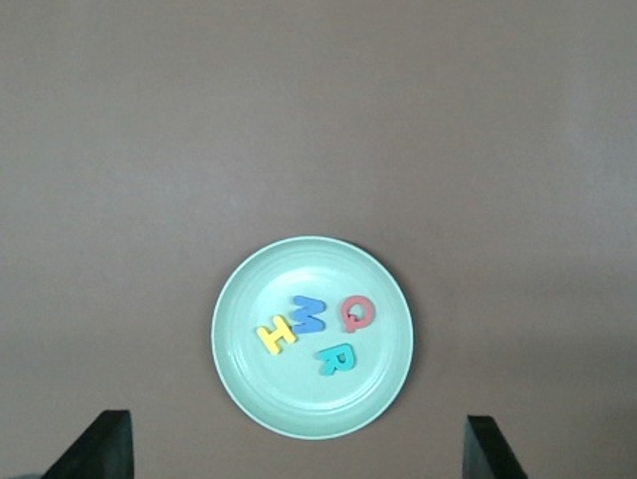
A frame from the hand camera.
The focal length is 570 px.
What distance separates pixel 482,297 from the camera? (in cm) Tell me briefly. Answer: 56 centimeters, roughly.
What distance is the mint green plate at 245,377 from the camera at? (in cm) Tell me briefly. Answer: Roughly 58 centimeters from the viewpoint.
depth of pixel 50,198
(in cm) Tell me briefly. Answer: Roughly 61 centimeters.
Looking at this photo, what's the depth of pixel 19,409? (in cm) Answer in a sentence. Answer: It's 62 centimeters away.
